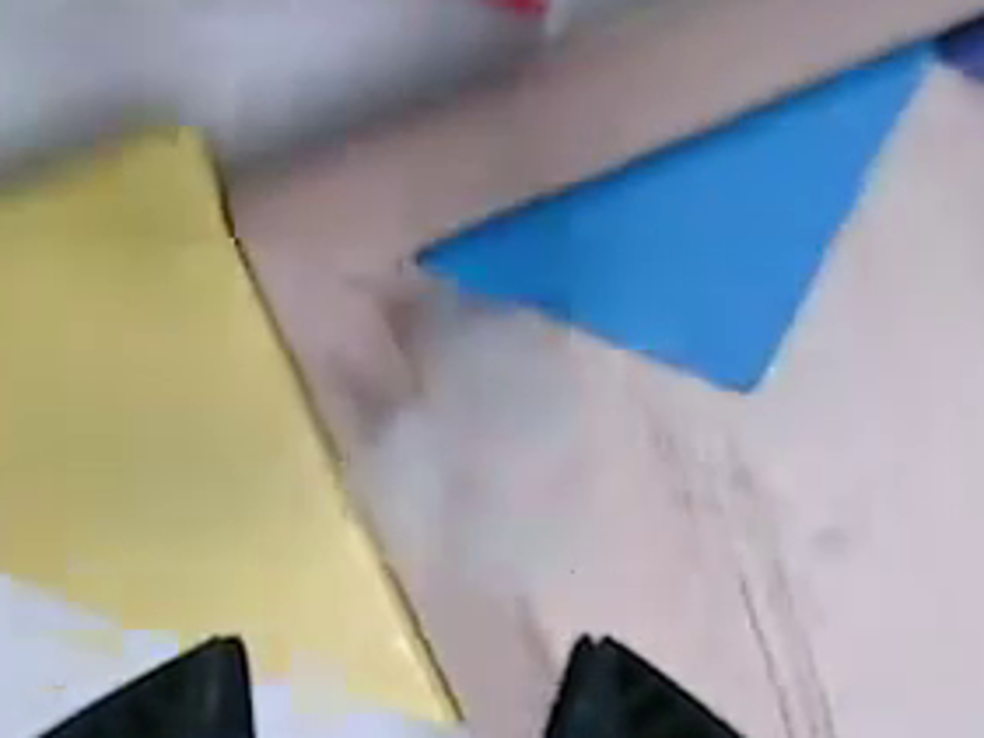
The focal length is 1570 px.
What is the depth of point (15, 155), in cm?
15.0
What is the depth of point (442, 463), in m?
0.161
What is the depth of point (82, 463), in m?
0.154
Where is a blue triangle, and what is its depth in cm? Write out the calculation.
Location: (684, 253)
Opposite edges: (671, 148), (764, 371)
Apparent size = sqrt((764 - 671)^2 + (371 - 148)^2) = 242 px
Physical size: about 2.3 cm
Distance from the camera = focal length * physical size / apparent size = 1570 * 2.3 / 242 = 14.9 cm
